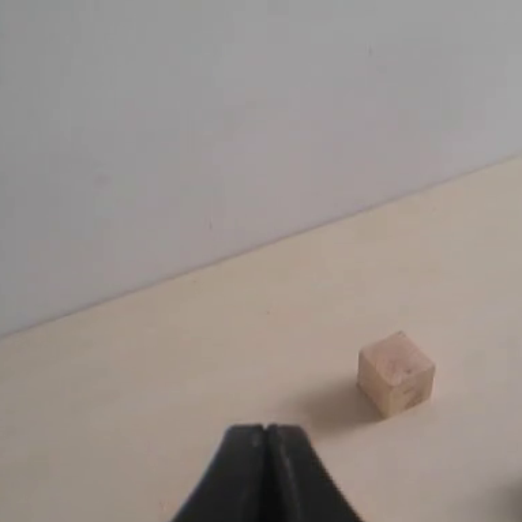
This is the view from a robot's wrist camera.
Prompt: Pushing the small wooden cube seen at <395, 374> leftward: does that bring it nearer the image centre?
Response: yes

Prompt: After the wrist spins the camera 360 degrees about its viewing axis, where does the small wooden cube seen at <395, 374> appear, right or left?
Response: right

